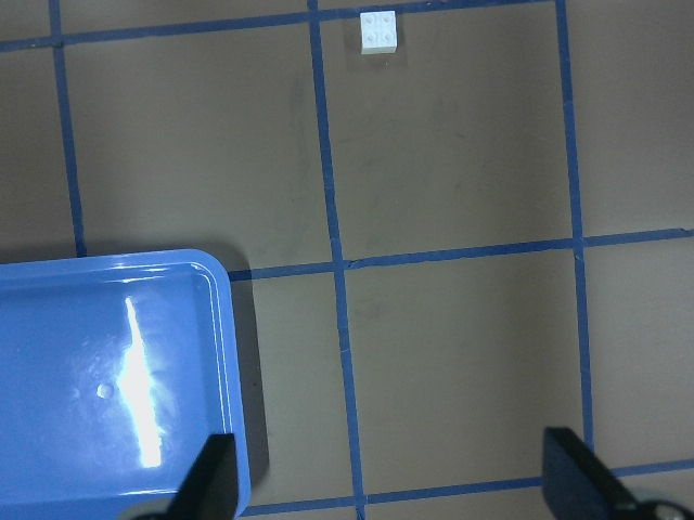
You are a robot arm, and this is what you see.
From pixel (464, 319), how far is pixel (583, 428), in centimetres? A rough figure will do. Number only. 17
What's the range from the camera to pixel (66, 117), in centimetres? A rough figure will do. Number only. 48
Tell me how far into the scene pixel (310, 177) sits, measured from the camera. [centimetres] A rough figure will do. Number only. 49
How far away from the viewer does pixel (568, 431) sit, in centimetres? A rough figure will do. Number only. 14
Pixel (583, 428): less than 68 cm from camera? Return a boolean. true
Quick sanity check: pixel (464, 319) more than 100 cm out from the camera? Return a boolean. false
